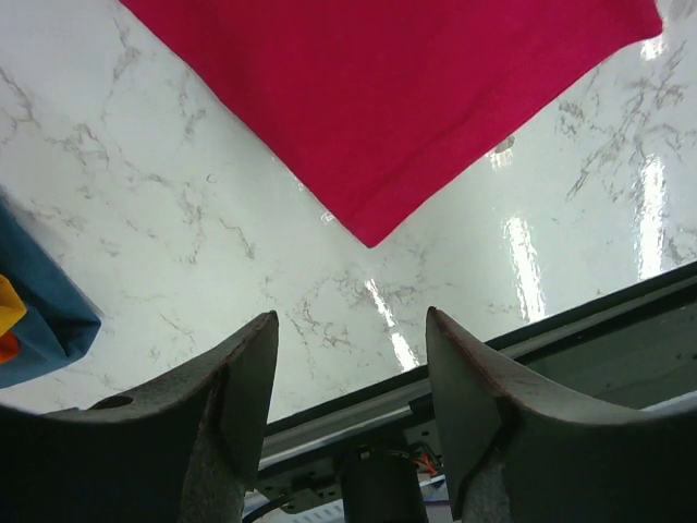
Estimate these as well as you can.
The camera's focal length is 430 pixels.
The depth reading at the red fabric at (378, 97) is 0.191 meters.
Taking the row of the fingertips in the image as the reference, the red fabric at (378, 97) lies above it.
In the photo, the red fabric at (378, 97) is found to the right of the gripper.
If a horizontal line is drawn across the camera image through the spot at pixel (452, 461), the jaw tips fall above it.
